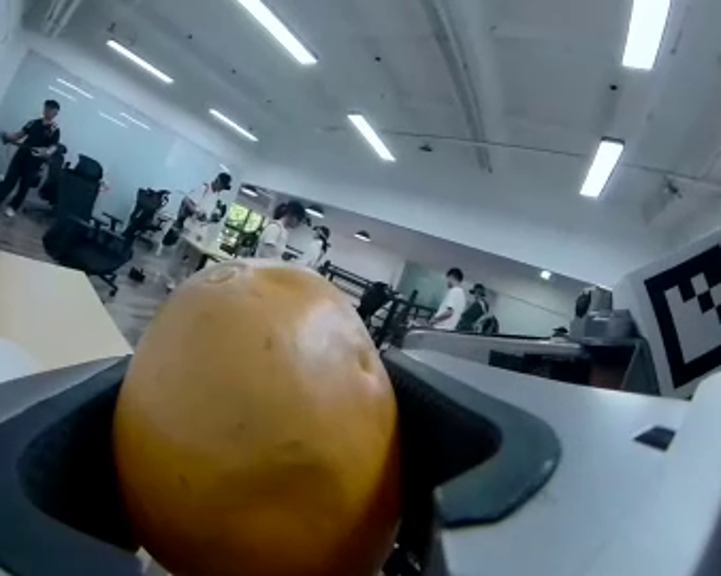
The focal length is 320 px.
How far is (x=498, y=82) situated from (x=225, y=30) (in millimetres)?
3498

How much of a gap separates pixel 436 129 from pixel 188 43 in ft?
13.76

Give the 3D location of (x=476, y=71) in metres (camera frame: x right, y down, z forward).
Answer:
(1.281, -2.018, 2.795)

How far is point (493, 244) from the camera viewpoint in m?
5.00

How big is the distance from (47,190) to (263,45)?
3689 millimetres

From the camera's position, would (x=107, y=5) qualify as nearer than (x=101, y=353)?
No

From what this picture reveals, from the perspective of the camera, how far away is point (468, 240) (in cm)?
505.8

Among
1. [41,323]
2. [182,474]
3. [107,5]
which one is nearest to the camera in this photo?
[182,474]

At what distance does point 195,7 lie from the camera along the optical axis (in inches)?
106.16

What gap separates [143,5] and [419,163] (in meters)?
5.00

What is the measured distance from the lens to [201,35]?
3.31 metres

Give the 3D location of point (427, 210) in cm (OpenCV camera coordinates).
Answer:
(108.8, -118.6, 515.2)

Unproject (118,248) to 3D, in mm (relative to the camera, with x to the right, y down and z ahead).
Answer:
(-1981, -238, 2177)

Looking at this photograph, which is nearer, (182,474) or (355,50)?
(182,474)

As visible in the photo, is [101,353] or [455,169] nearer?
[101,353]

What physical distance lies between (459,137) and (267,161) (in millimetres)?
3342

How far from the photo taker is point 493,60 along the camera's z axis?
2.58m

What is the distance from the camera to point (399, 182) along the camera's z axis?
5.20 meters

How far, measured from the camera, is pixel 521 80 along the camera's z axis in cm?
274.3

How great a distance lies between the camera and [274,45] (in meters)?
3.34

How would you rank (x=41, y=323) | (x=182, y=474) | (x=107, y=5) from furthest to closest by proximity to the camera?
1. (x=107, y=5)
2. (x=41, y=323)
3. (x=182, y=474)

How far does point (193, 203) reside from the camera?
10.755 ft

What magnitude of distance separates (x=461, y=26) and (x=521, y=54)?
1.988 feet
